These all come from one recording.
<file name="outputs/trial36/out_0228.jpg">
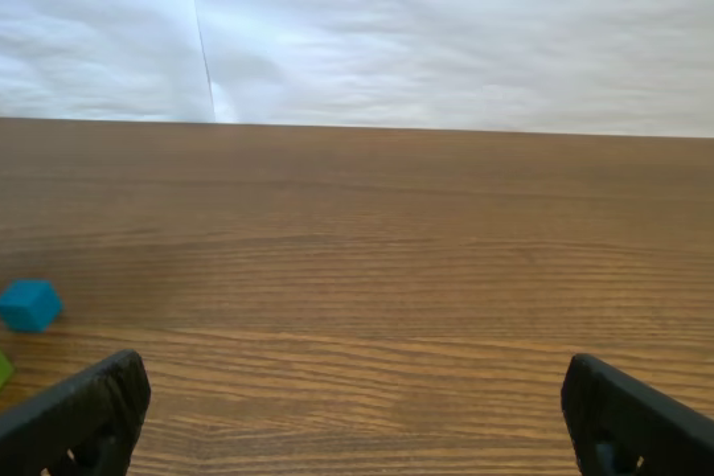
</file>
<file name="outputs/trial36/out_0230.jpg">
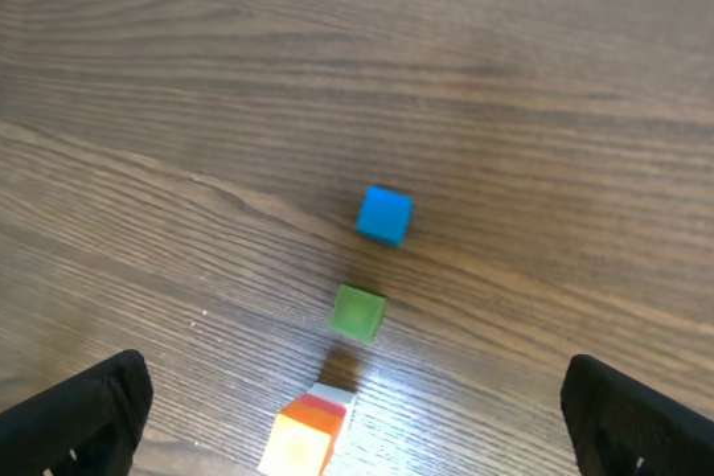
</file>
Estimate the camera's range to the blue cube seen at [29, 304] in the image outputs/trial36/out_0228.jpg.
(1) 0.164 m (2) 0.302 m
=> (2)
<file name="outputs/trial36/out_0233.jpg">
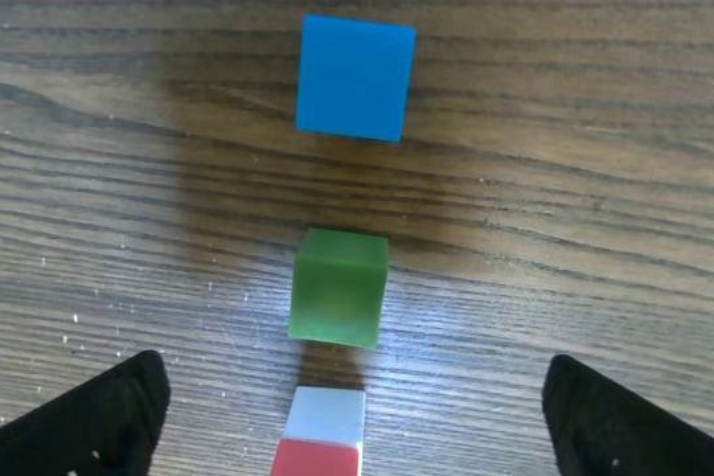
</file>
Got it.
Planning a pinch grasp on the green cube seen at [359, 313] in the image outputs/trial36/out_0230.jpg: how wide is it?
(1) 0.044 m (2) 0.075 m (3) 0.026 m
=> (3)
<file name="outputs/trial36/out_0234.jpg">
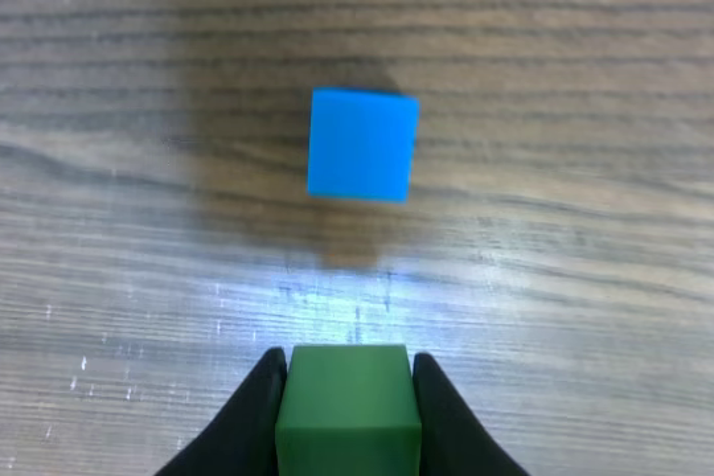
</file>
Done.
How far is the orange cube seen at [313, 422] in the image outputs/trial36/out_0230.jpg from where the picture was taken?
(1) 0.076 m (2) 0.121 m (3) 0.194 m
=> (3)
